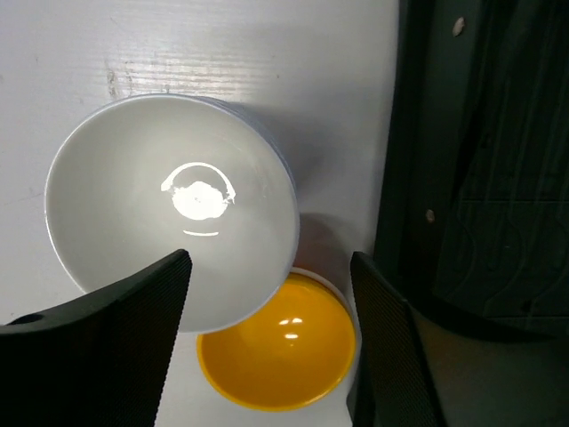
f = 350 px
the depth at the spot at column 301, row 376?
27.4 cm
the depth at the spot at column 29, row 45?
23.7 cm
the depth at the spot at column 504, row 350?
4.5 cm
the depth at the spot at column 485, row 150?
24.6 cm
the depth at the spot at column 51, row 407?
6.5 cm
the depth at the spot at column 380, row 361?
10.4 cm
